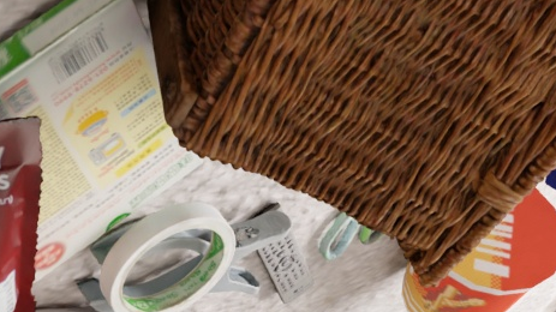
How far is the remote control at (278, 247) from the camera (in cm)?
87.3
